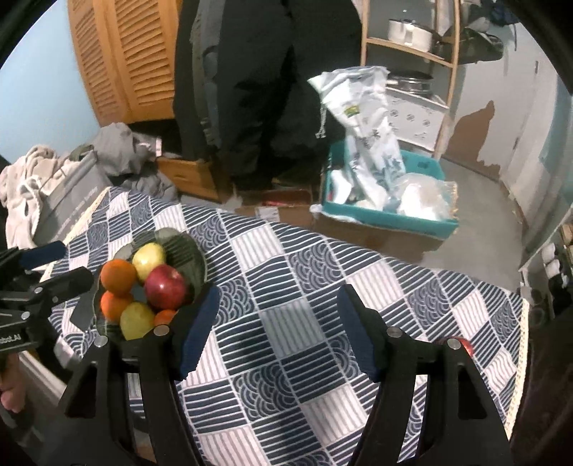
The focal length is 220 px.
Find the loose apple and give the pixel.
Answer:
(465, 346)

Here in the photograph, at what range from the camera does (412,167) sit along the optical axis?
570mm

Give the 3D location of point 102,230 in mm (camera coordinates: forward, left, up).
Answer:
(437, 446, 4)

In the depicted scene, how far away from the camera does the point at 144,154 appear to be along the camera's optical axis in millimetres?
768

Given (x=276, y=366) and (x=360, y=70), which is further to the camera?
(x=360, y=70)

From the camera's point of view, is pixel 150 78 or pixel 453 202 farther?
pixel 150 78

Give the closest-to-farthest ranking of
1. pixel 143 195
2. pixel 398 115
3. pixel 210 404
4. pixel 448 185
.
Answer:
1. pixel 210 404
2. pixel 448 185
3. pixel 143 195
4. pixel 398 115

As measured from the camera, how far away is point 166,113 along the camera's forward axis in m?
0.655

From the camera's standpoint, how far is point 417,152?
1.897ft

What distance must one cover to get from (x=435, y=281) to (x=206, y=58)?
672 mm

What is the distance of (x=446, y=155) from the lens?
1176mm

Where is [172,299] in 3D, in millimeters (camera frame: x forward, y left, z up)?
(288, 153, -99)

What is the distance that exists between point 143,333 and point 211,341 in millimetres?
103

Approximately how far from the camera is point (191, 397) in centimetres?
21.3

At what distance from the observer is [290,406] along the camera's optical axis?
8.82 inches

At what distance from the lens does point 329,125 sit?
48.7 cm

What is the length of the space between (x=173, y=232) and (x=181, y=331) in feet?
1.131

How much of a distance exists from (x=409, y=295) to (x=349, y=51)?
621 millimetres
